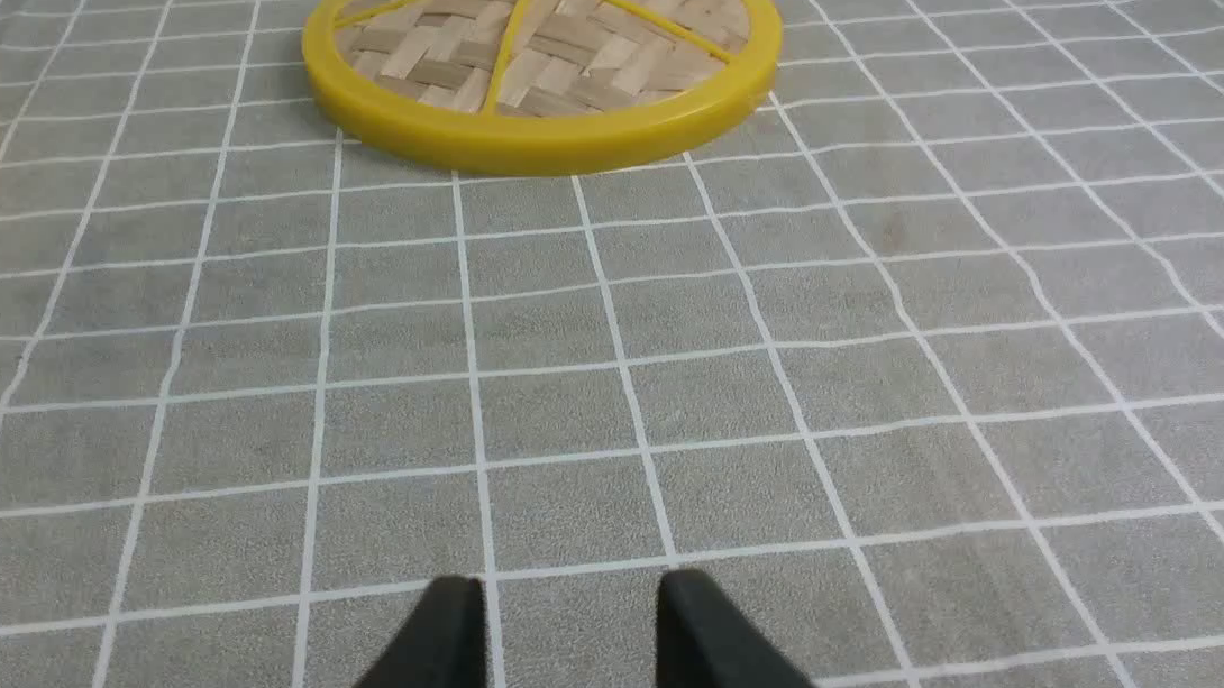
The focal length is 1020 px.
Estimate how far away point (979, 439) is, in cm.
30.1
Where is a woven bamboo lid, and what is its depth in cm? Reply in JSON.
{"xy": [608, 51], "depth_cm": 44.3}
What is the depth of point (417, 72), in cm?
44.5
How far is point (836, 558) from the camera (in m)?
0.271
